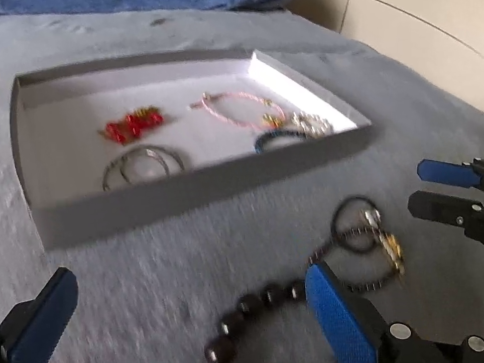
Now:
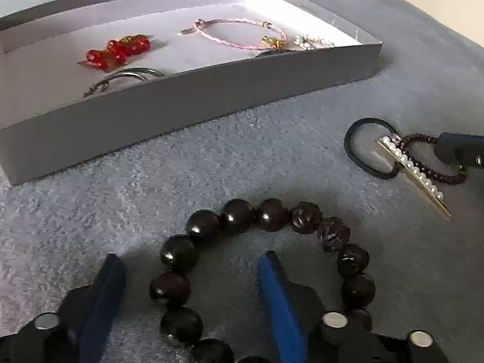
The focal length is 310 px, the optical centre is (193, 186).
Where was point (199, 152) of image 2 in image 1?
[208, 232]
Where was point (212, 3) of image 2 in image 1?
[217, 74]
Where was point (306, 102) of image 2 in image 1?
[300, 183]
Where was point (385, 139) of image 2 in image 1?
[367, 216]
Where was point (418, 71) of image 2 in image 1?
[405, 141]
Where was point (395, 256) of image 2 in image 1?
hidden
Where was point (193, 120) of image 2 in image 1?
[203, 202]
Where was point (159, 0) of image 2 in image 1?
[170, 71]
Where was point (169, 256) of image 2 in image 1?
moved
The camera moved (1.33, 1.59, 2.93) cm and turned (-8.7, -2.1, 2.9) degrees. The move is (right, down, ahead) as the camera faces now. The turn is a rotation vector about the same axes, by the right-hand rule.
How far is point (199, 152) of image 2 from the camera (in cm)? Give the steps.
Match in image 1: (208, 232)
Lens distortion: small
Without the rotation = (208, 232) rotated by (8.7, 2.1, -2.9) degrees = (220, 184)
Parallax in y = 184 − 152 = 32 px
Pixels from centre = 184 − 186 = -2 px
Depth = (focal length × move down − pixels from centre × move ahead) / parallax = (310 × 1.59 − (-2) × 2.93) / 32 = (492.9 − (-5.86)) / 32 = 498.76 / 32 = 15.6 cm
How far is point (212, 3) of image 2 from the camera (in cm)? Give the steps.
Match in image 1: (217, 74)
Lens distortion: too large to triangulate
Depth by eye ≈ 31.0 cm
